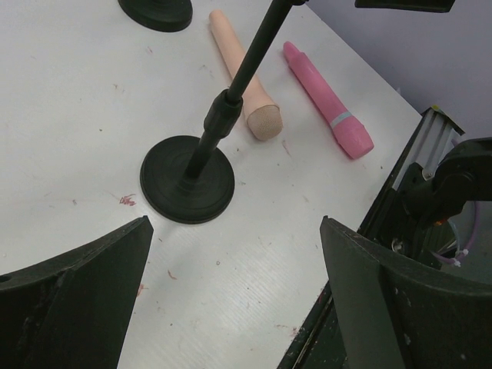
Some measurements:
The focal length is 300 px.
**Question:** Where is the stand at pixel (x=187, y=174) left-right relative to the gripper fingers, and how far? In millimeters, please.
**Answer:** left by 62 millimetres

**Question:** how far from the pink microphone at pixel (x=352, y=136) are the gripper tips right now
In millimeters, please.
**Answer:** 363 millimetres

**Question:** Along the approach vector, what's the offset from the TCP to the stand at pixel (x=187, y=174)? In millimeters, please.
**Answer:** 147 millimetres

